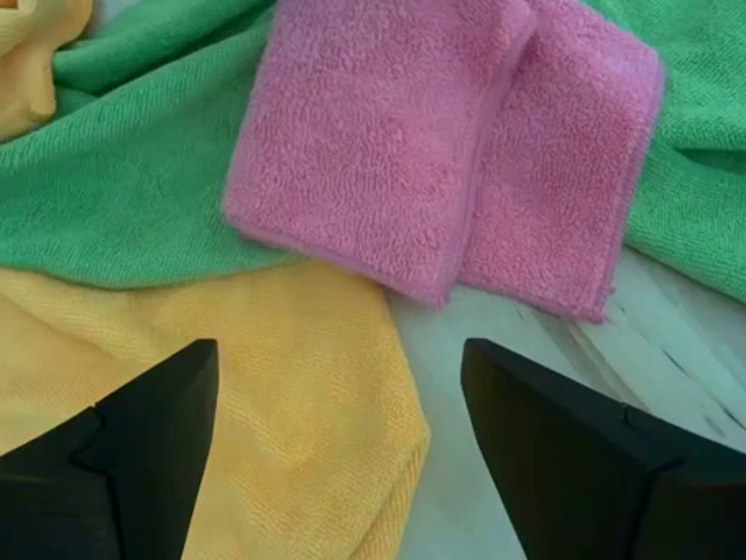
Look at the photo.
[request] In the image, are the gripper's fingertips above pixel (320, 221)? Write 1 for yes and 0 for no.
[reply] 0.
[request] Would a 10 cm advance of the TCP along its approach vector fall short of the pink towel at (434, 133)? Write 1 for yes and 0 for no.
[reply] 1
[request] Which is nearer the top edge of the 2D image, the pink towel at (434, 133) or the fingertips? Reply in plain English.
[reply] The pink towel at (434, 133) is closer to the top edge than the fingertips.
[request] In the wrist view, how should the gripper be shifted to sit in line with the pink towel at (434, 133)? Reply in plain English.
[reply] Roughly 5.3 cm right and 2.7 cm up.
